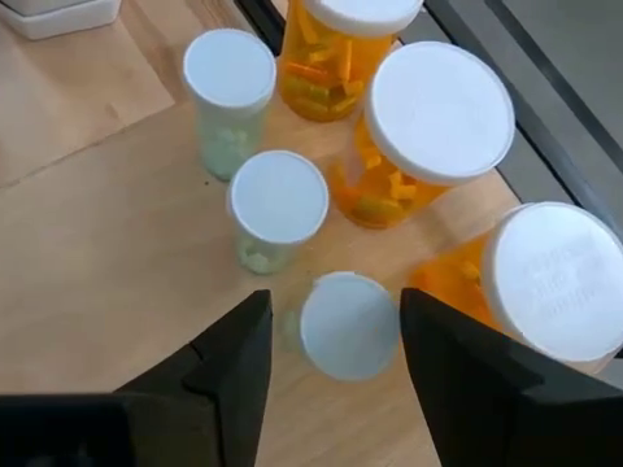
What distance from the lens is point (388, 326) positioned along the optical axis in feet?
0.346

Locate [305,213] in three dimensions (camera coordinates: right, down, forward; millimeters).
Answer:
(-2, -5, 111)

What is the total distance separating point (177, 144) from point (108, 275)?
0.194 feet

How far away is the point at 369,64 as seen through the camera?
14.9 cm

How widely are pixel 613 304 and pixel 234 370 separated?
10.8cm

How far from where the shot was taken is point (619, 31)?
4.959ft

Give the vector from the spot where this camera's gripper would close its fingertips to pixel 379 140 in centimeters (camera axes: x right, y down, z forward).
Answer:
(1.1, -4.5, 1.0)

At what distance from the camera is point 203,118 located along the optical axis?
129 millimetres

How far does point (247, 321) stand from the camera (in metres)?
0.083

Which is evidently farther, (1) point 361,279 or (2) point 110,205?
(2) point 110,205

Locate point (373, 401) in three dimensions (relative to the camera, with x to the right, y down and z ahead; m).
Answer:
(0.023, 0.064, 0.160)

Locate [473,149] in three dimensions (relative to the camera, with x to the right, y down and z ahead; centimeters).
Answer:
(4.6, -2.4, 12.1)

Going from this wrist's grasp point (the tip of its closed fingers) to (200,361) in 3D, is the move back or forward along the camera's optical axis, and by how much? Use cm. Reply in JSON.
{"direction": "back", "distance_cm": 4.3}

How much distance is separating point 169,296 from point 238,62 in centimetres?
8.8

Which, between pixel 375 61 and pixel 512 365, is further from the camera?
pixel 375 61

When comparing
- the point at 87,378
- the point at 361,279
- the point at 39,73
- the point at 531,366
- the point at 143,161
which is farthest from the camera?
the point at 39,73

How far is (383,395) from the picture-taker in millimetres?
162

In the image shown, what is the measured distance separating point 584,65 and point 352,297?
1.717m

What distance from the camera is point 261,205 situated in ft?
0.360

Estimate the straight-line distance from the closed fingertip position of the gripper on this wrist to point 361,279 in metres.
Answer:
0.008

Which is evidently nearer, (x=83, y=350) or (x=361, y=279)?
(x=361, y=279)

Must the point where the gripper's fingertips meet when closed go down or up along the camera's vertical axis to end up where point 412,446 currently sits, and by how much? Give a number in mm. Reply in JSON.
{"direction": "down", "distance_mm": 62}

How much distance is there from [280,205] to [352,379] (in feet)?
0.154

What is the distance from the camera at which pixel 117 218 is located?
0.160 metres

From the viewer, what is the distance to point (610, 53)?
1.471 metres

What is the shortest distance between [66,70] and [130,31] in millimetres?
61

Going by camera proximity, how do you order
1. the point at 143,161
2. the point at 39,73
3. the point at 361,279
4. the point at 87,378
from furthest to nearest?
the point at 39,73
the point at 143,161
the point at 87,378
the point at 361,279
